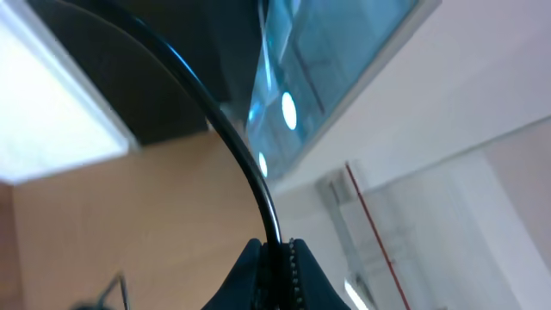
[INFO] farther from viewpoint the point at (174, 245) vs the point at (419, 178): the point at (419, 178)
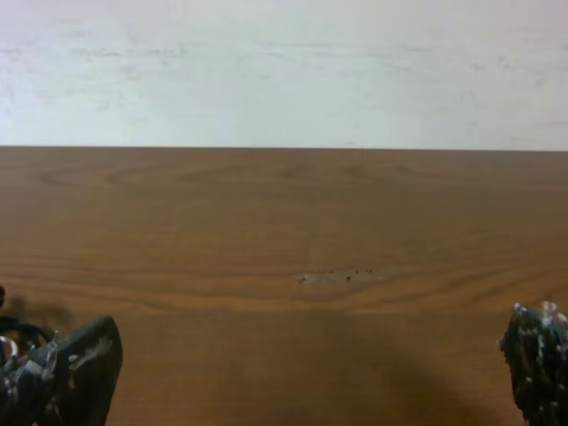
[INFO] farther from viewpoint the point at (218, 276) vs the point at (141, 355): the point at (218, 276)
